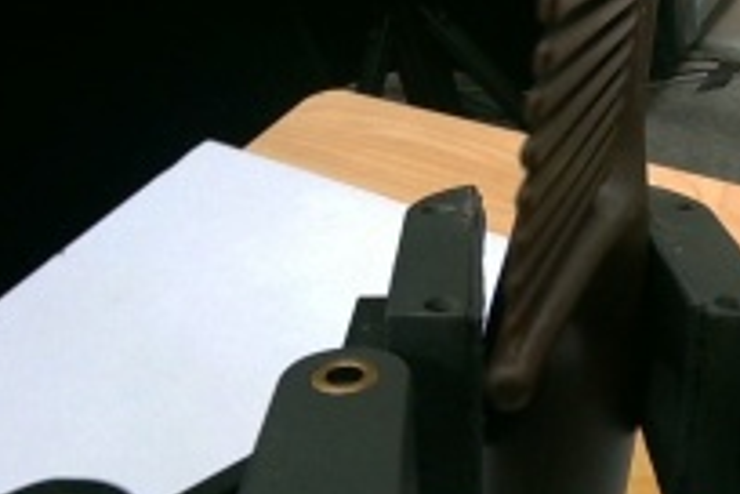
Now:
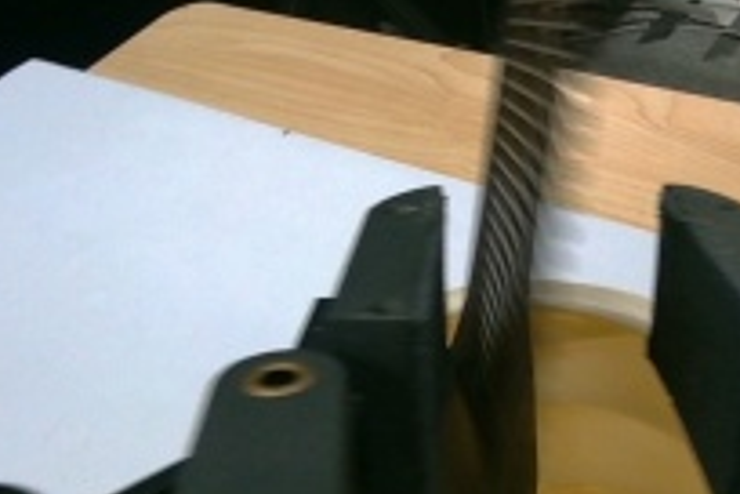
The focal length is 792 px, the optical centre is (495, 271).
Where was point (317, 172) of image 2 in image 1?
hidden
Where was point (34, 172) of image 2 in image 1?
[223, 236]
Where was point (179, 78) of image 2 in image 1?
[322, 156]
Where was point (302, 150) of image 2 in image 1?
hidden
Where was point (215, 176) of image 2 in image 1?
[366, 244]
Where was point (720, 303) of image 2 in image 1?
on the gripper
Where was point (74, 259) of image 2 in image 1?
[264, 307]
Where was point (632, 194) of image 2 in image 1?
hidden
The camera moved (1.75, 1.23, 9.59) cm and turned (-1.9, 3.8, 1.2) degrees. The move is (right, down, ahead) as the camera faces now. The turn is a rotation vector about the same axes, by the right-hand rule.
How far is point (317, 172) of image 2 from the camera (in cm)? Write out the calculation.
In image 1: hidden, so can't triangulate
Depth: about 31.9 cm
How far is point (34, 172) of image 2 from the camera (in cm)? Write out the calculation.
In image 1: (223, 236)
Lens distortion: small
With the camera's turn undone = (223, 236) rotated by (1.9, -3.8, -1.2) degrees = (161, 215)
Disparity in x = 161 - 34 = 127 px
Pixels from centre = 161 - 495 = -334 px
Depth = (focal length * move right - pixels from centre * move ahead) / disparity = (792 * 1.75 - (-334) * 9.59) / 127 = (1386 - (-3203.06)) / 127 = 4589.06 / 127 = 36.1 cm
